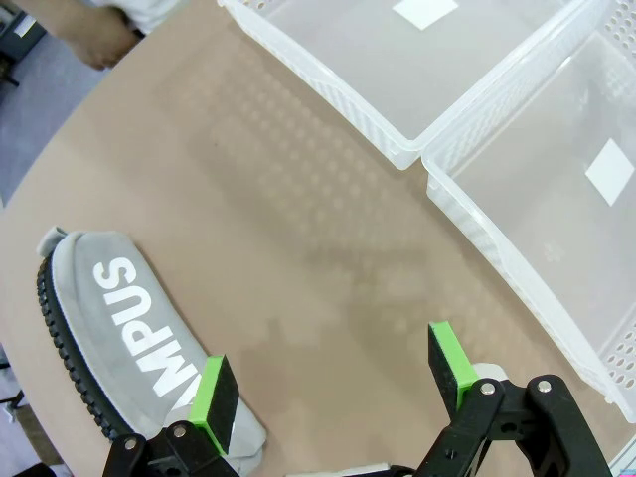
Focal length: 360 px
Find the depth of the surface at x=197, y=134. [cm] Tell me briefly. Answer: 26.0 centimeters, roughly.
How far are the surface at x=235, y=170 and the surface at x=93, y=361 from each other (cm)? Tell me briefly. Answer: Approximately 16.1 centimeters.
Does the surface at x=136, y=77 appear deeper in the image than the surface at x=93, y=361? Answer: yes
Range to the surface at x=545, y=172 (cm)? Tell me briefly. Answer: Somewhere near 24.1 centimeters.
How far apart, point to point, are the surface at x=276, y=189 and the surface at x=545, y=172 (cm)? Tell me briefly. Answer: The distance is about 21.1 centimeters.
